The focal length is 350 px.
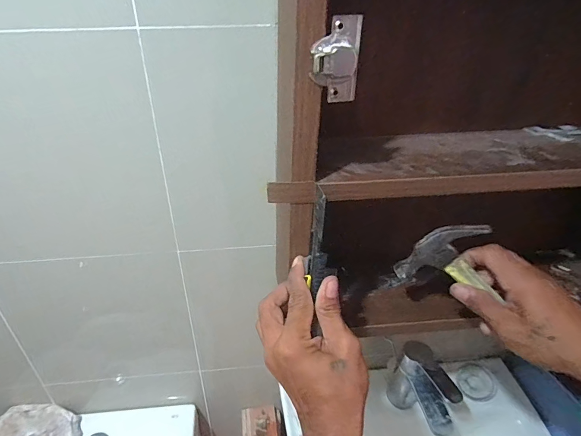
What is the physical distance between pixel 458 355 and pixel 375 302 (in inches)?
15.36

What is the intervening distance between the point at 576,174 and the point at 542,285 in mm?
116

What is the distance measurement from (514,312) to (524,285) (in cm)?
2.8

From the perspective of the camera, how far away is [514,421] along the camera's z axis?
68.5cm

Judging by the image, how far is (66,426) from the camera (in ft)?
2.079

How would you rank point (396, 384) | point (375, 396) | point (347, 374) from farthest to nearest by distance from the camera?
point (375, 396) → point (396, 384) → point (347, 374)

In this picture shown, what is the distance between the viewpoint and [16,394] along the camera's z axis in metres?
0.665

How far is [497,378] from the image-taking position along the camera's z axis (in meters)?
0.721

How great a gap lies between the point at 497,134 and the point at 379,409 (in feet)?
1.952

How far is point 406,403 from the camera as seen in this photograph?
666mm

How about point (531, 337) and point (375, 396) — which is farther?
point (375, 396)

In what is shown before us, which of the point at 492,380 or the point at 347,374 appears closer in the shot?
the point at 347,374

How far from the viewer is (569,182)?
0.365 metres

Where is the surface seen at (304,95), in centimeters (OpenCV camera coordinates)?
(1.0, -10.0, 28.6)

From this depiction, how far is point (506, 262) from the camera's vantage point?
0.369 meters

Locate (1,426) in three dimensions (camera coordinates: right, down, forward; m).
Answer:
(-0.556, 0.402, 0.623)

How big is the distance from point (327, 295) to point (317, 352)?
55mm

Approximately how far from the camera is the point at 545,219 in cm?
58.0

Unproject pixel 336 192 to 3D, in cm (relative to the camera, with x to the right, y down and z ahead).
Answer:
(4.3, -2.4, 33.5)

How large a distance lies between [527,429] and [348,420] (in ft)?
1.889

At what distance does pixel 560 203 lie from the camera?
1.831ft

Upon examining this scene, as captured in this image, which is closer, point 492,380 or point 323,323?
point 323,323

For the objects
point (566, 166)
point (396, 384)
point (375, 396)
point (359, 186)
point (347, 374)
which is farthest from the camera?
point (375, 396)
